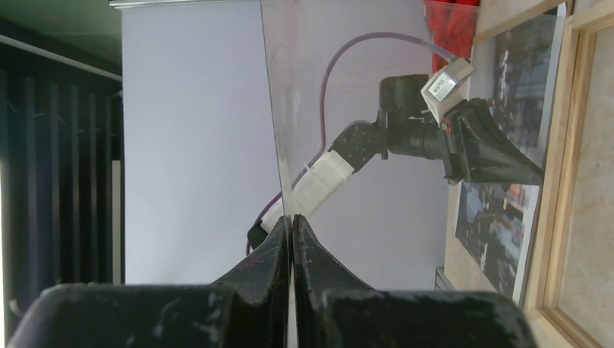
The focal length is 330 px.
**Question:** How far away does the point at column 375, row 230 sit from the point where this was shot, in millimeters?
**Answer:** 897 mm

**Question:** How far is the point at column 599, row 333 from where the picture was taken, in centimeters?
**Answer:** 31.2 cm

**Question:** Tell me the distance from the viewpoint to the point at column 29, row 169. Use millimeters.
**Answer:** 1879 mm

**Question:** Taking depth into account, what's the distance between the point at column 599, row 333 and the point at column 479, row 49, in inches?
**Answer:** 19.7 in

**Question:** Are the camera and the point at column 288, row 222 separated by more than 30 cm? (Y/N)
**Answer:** N

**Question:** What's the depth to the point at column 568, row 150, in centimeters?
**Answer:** 35.5 cm

